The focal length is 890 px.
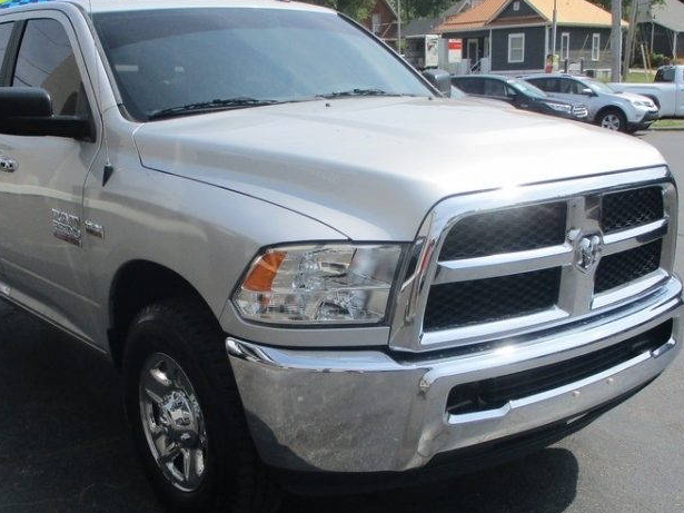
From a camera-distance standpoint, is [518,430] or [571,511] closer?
[518,430]

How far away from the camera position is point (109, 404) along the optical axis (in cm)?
469

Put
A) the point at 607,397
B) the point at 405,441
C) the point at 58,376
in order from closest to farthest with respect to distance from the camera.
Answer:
the point at 405,441 < the point at 607,397 < the point at 58,376

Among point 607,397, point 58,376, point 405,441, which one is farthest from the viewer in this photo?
point 58,376

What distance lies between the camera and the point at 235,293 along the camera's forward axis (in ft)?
9.07

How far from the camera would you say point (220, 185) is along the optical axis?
2999 millimetres

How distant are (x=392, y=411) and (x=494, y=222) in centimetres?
67

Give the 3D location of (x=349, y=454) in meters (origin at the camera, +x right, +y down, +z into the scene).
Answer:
(0.02, 0.59, 2.65)

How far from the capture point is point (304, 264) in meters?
2.67

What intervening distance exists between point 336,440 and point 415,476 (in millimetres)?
303

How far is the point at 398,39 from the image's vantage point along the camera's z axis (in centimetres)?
6210

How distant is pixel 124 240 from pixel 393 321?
121 centimetres

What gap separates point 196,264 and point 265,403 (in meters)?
0.55

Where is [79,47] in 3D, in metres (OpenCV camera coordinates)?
(-1.15, -0.91, 3.89)

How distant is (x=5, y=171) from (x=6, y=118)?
80cm

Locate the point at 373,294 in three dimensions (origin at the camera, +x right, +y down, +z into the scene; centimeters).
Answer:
(9, 11, 264)

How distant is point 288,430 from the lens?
2.65m

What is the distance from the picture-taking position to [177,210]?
3.04m

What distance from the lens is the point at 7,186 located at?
14.0 feet

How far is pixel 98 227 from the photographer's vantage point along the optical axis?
137 inches

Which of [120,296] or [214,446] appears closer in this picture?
[214,446]

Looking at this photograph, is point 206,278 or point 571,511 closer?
point 206,278

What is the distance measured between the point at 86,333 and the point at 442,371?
76.3 inches
